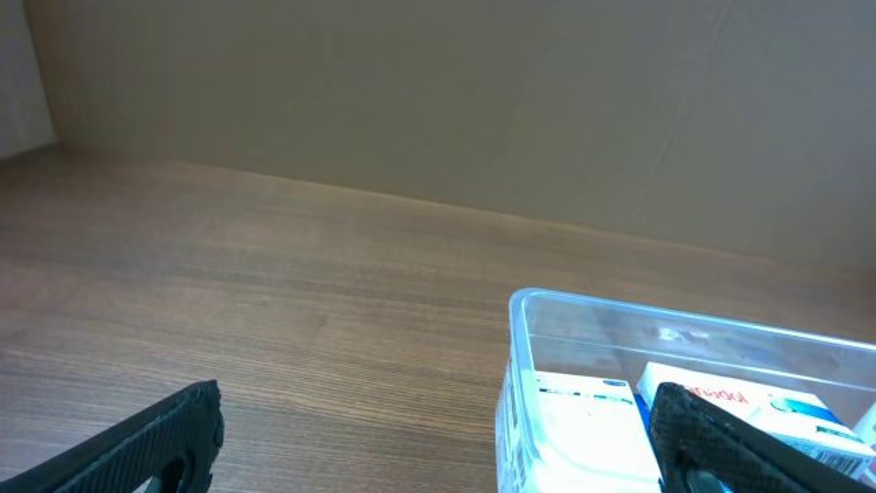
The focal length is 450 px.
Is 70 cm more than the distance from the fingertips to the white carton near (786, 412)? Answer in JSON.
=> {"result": true}
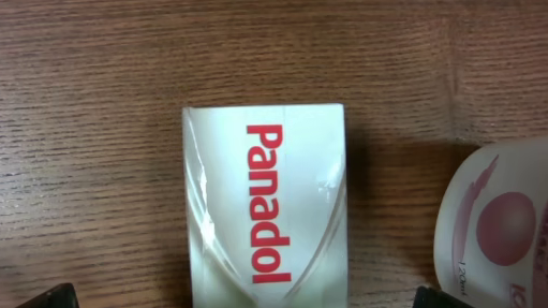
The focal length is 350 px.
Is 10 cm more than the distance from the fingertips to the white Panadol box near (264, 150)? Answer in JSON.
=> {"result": true}
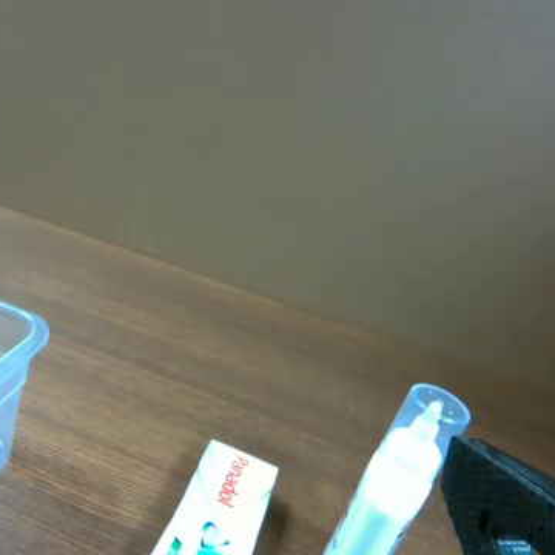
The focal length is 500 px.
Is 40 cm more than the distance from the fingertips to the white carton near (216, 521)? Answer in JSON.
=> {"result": true}
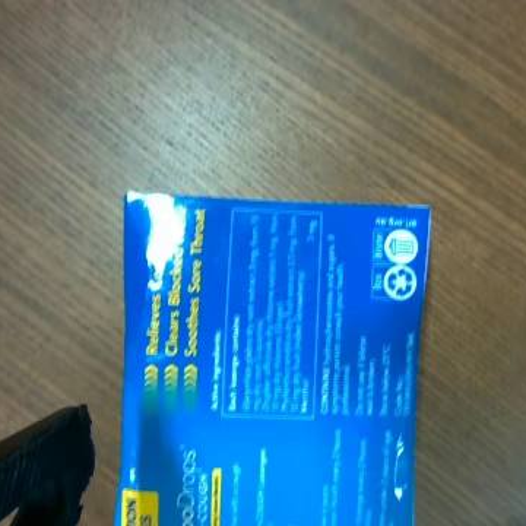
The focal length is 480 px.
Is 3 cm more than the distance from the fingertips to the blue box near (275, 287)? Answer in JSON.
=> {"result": false}
